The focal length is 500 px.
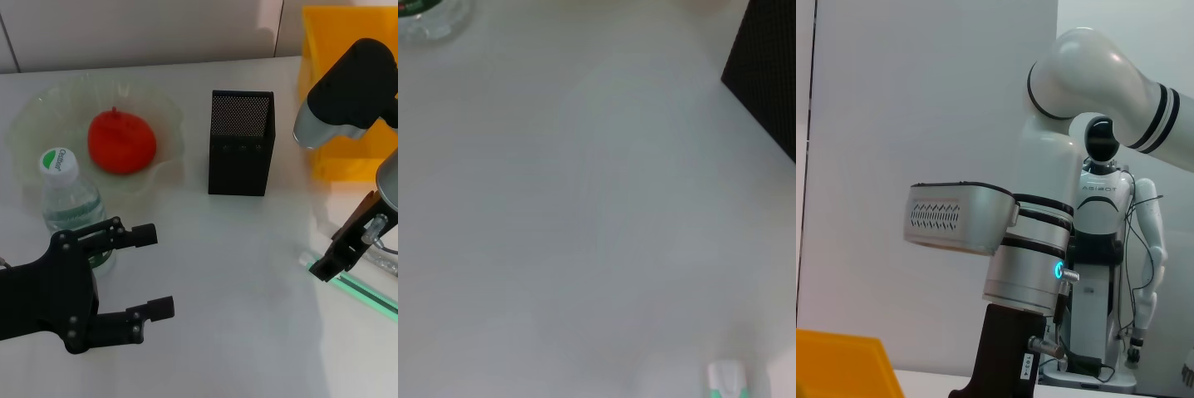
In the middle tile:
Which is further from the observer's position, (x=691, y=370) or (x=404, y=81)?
(x=404, y=81)

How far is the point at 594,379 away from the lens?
22.5 cm

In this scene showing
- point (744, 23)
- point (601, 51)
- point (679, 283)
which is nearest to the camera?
point (744, 23)

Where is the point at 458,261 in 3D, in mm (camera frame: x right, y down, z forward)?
(-66, 30, 244)

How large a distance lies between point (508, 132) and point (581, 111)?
3.9 centimetres

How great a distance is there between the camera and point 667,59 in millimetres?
265

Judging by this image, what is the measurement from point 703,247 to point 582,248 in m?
0.06

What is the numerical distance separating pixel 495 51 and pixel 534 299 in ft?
0.44

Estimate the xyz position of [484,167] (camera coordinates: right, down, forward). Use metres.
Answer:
(-0.057, -0.016, 0.256)

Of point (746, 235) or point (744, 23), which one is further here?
point (746, 235)

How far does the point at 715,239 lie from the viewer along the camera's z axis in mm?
238

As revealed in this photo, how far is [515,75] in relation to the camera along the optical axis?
10.59 inches

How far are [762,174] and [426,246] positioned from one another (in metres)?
0.17

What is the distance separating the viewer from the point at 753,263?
0.23 meters

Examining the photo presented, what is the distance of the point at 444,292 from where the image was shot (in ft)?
0.79

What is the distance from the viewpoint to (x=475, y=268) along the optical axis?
0.24 m

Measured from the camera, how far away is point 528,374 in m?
0.23

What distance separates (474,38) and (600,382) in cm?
18.9

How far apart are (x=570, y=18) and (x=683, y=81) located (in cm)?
7.2

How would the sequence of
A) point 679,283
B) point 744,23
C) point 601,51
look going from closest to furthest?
point 744,23 → point 679,283 → point 601,51

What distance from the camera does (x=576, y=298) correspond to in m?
0.23

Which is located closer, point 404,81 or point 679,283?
point 679,283

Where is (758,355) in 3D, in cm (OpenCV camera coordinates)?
(7.2, 7.0, 22.3)
